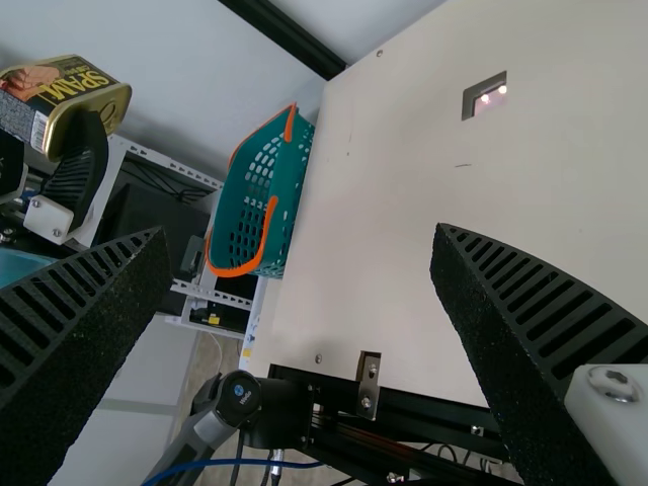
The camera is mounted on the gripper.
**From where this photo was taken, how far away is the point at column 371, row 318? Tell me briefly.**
The camera sees the point at column 371, row 318 at a depth of 0.547 meters.

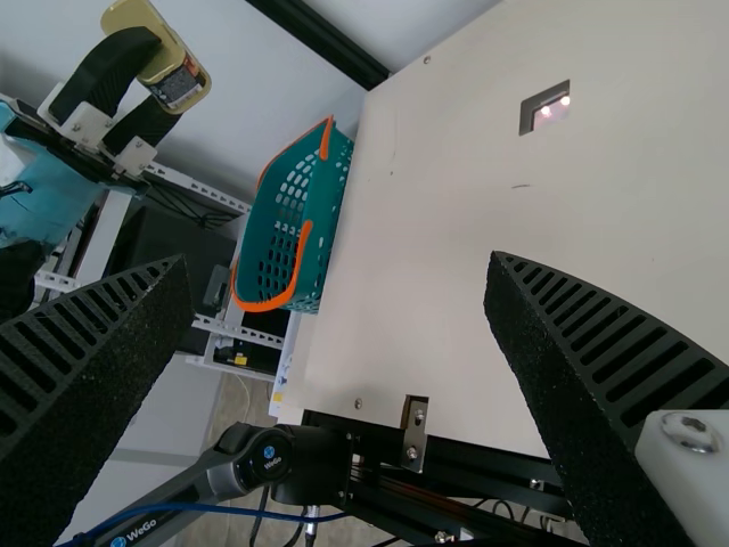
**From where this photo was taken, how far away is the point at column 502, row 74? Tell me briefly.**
The camera sees the point at column 502, row 74 at a depth of 0.591 meters.

